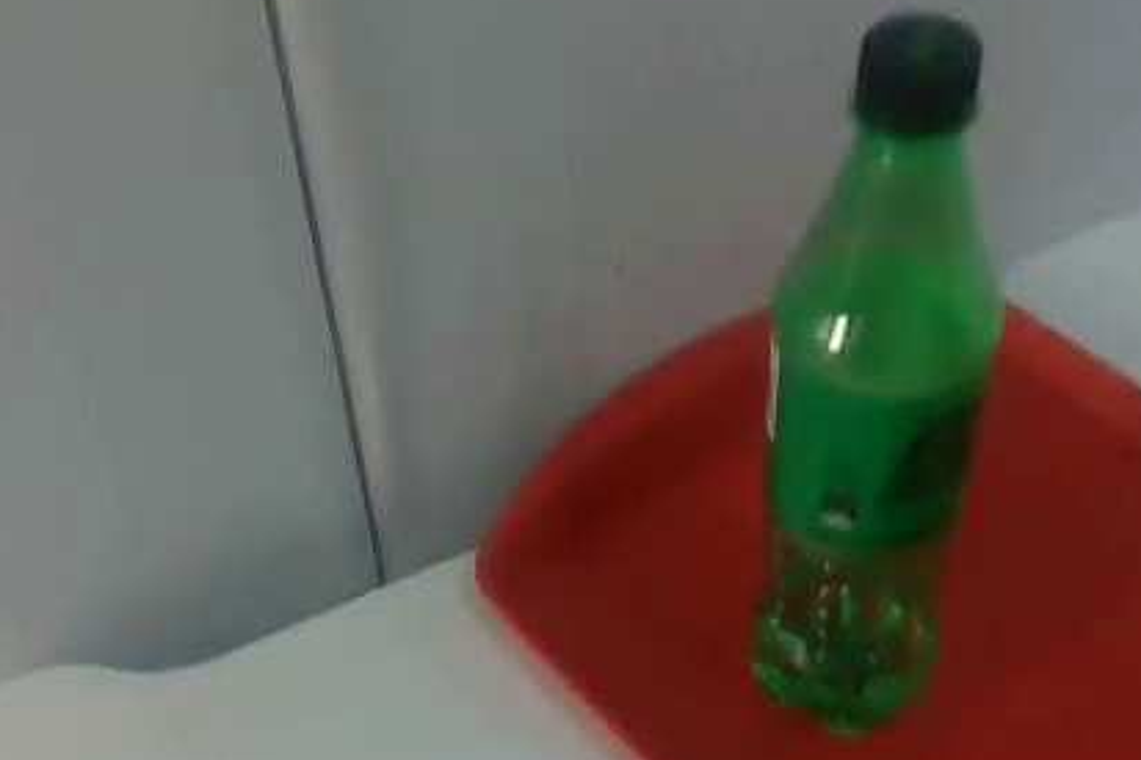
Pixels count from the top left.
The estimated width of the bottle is 5.7 cm.
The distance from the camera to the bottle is 44.3 cm.
